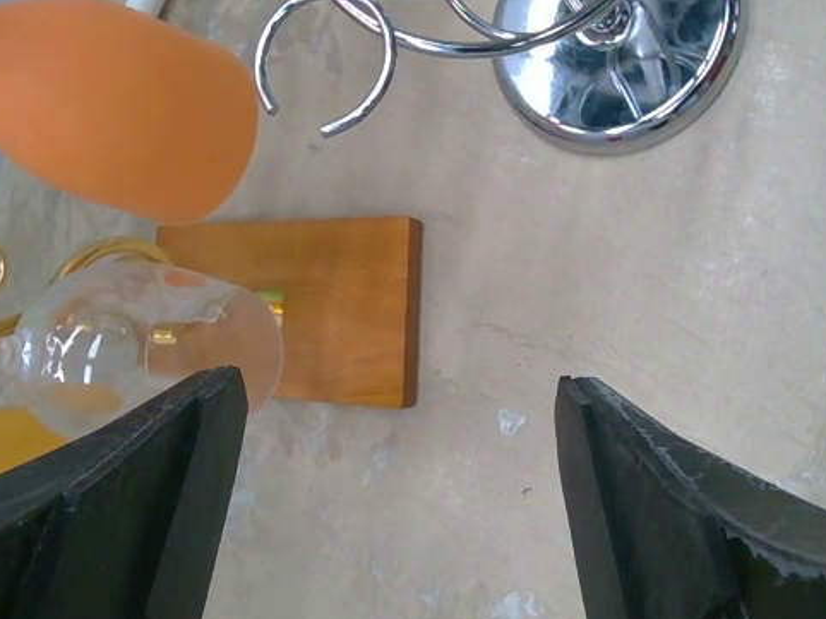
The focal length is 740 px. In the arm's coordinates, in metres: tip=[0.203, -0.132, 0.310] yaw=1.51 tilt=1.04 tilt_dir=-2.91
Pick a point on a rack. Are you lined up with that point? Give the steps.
Rack: pixel (614, 69)
Going straight down, the gripper lands at: (655, 370)
Gap right in the image: about -0.012 m
Gap up in the image: about 0.170 m
Image right, in the arm's axes = (cos(yaw), sin(yaw)) = (cos(1.51), sin(1.51)) = (0.061, 0.998)
Image up, in the arm's axes = (-sin(yaw), cos(yaw)) = (-0.998, 0.061)
Move = gap right * image right + gap up * image up = -0.012 * (0.061, 0.998) + 0.170 * (-0.998, 0.061) = (-0.170, -0.002) m
Target = tip + move = (0.203, -0.132) + (-0.170, -0.002) = (0.033, -0.134) m
Distance to move = sqrt((-0.170)^2 + (-0.002)^2) = 0.170 m
Lined up (within 0.02 m)? 0.170 >= 0.02, so no
